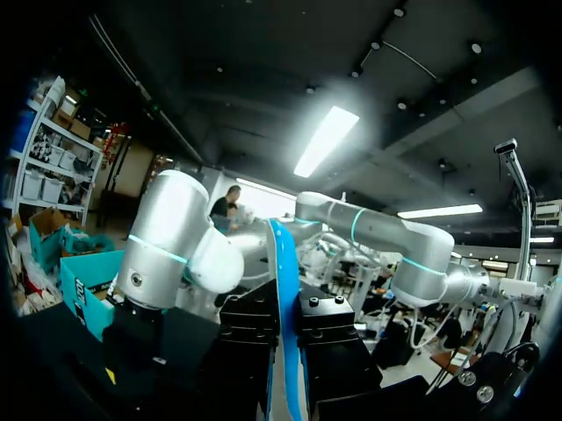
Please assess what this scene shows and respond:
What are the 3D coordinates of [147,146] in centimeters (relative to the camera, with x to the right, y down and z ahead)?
(-315.7, -157.0, 315.4)

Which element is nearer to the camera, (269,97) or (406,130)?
(406,130)

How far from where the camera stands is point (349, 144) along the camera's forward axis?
266.2 cm

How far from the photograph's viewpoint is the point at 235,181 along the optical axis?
16.514ft

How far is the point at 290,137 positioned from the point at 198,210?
3.189 m

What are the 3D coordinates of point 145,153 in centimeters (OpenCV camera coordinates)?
(-321.1, -140.7, 315.7)

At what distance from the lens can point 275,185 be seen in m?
4.664

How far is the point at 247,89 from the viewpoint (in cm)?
216.8

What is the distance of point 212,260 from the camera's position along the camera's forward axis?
268 millimetres

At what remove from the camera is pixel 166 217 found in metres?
0.213

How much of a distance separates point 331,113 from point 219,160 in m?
3.824

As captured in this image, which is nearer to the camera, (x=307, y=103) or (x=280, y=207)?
(x=307, y=103)

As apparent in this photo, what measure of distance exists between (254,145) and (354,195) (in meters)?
2.755

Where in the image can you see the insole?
(285, 306)

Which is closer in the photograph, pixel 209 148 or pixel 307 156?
pixel 307 156

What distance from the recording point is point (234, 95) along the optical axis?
2.339 m

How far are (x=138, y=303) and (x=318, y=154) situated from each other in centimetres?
248.4

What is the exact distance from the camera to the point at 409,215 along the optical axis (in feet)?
11.315
